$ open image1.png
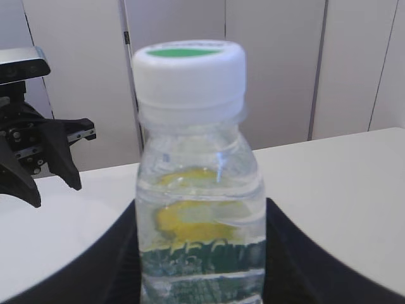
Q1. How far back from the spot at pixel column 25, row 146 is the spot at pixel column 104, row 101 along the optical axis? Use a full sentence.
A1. The depth gap between the spot at pixel column 25, row 146 and the farther spot at pixel column 104, row 101 is 930 mm.

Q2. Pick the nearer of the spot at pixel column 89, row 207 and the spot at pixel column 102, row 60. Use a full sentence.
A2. In the depth comparison of the spot at pixel column 89, row 207 and the spot at pixel column 102, row 60, the closer one is the spot at pixel column 89, row 207.

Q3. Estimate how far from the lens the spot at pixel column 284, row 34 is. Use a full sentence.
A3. The spot at pixel column 284, row 34 sits 1296 mm from the camera.

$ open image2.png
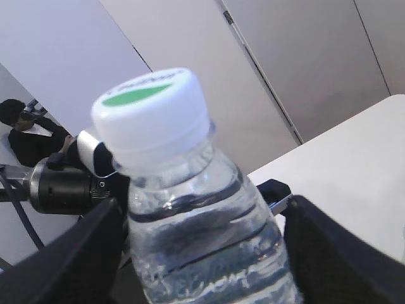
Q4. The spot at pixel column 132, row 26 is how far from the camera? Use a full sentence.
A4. The distance between the lens and the spot at pixel column 132, row 26 is 1086 mm.

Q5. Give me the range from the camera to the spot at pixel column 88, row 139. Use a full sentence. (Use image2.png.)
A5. From the lens, the spot at pixel column 88, row 139 is about 263 mm away.

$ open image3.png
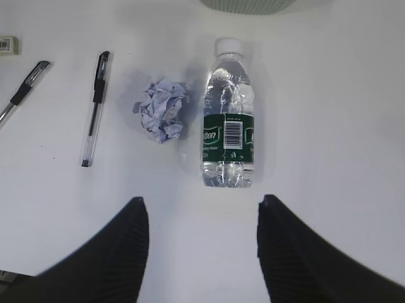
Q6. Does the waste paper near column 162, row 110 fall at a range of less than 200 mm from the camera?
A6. nope

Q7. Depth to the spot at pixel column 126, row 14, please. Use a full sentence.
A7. The spot at pixel column 126, row 14 is at a depth of 418 mm.

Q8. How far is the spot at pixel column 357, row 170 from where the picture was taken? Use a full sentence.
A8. From the lens, the spot at pixel column 357, row 170 is about 400 mm away.

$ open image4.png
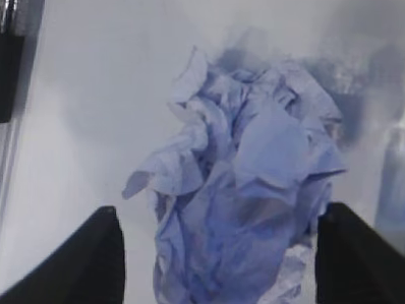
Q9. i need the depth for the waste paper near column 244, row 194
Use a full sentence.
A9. The estimated depth of the waste paper near column 244, row 194 from the camera is 124 mm.

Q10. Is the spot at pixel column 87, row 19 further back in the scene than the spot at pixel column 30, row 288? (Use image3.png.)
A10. yep

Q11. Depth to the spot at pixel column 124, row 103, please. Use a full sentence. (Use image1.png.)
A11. The distance from the camera to the spot at pixel column 124, row 103 comes out to 1283 mm.

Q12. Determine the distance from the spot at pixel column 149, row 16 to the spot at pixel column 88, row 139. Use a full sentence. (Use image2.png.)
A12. From the spot at pixel column 149, row 16 to the spot at pixel column 88, row 139 it is 912 mm.

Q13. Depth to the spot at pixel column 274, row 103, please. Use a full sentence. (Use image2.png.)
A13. Looking through the camera, the spot at pixel column 274, row 103 is about 1231 mm away.

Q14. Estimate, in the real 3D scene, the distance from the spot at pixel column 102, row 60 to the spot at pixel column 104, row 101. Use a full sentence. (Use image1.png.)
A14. The estimated distance from the spot at pixel column 104, row 101 to the spot at pixel column 102, row 60 is 159 mm.

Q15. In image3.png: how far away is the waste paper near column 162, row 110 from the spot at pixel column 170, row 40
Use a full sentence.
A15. The direct distance between the spot at pixel column 170, row 40 and the waste paper near column 162, row 110 works out to 124 mm.

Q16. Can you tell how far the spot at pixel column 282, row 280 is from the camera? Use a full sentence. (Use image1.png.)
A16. The range from the camera to the spot at pixel column 282, row 280 is 79 mm.

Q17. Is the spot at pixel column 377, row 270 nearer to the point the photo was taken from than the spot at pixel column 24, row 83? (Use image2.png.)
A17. yep

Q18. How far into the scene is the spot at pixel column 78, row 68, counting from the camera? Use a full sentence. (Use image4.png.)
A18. The scene depth at the spot at pixel column 78, row 68 is 172 mm.

